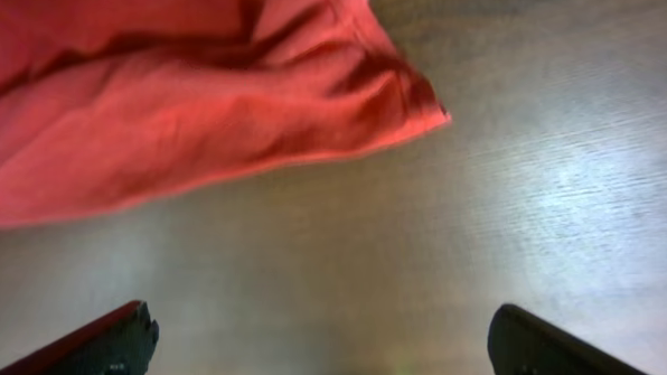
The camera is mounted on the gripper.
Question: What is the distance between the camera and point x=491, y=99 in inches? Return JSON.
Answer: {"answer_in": 7.8}

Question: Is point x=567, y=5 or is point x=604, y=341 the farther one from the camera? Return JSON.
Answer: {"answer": "point x=604, y=341"}

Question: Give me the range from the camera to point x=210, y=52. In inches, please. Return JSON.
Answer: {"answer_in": 7.4}

